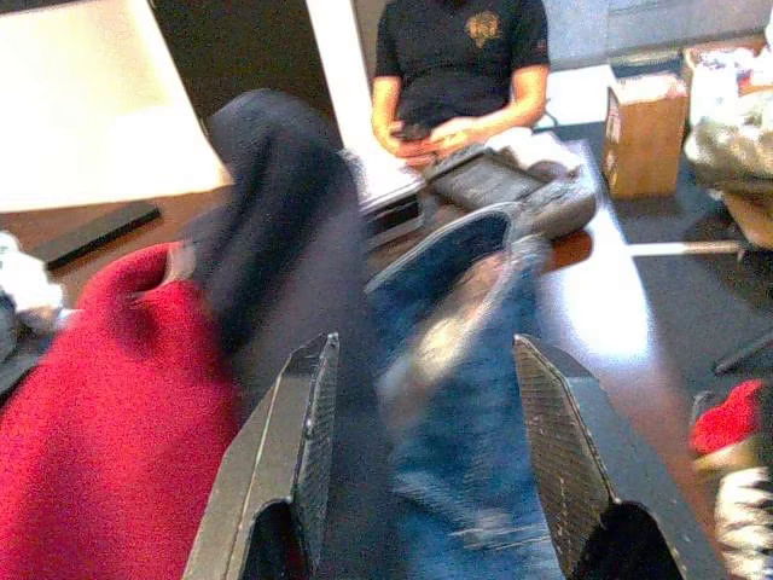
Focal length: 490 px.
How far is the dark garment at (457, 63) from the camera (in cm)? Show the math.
Actual size ≈ 42.1 cm
Edge pixels: (377, 63), (547, 63)
Size in the image = 547 − 377 = 170 px
Depth = focal length × actual size / size in the image = 490 × 42.1 / 170 = 121.3 cm
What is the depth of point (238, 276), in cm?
15.3
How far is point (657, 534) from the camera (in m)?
0.062
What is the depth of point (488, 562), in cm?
19.5
